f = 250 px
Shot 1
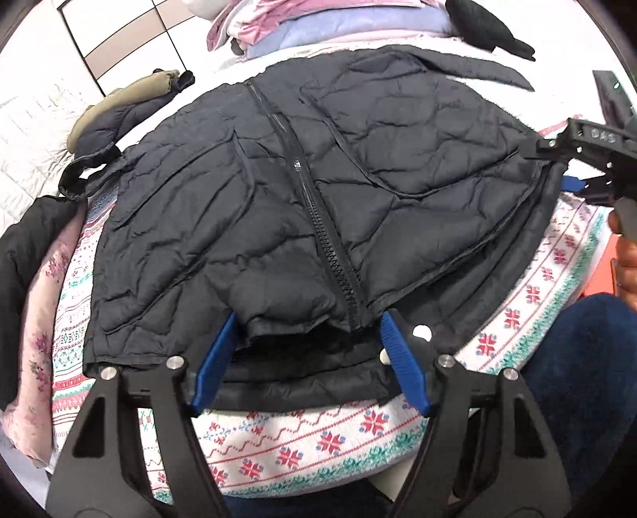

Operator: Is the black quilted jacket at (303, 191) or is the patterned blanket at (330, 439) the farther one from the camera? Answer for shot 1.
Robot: The black quilted jacket
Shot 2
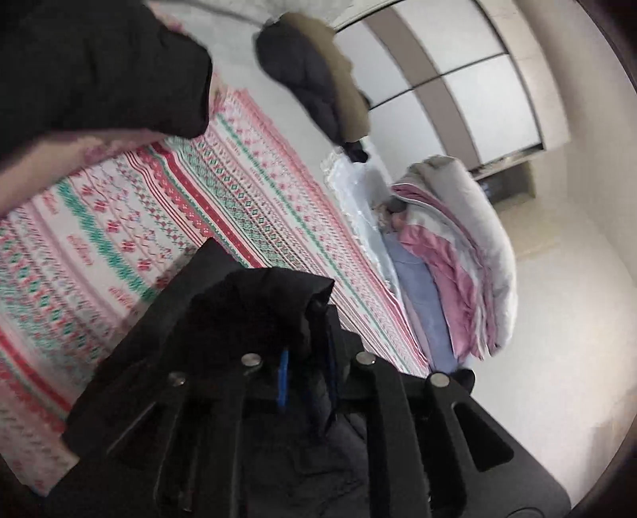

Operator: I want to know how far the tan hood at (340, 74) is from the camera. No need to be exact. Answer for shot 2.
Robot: Around 65 cm
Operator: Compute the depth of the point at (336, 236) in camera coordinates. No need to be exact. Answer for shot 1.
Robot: Around 16 cm
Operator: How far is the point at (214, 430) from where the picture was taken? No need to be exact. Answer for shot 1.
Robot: Around 13 cm
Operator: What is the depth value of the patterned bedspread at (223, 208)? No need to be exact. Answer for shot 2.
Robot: Around 30 cm
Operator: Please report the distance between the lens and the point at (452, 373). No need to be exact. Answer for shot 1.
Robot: Around 7 cm
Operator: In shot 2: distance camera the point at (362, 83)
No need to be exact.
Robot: Around 166 cm
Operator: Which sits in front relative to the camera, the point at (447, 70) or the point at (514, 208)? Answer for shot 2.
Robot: The point at (447, 70)
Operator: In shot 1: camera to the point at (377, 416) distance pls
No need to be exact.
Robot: Around 11 cm
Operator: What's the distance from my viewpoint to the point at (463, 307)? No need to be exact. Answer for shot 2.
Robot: Around 81 cm
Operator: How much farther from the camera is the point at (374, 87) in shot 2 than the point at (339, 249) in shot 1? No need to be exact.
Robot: 150 cm
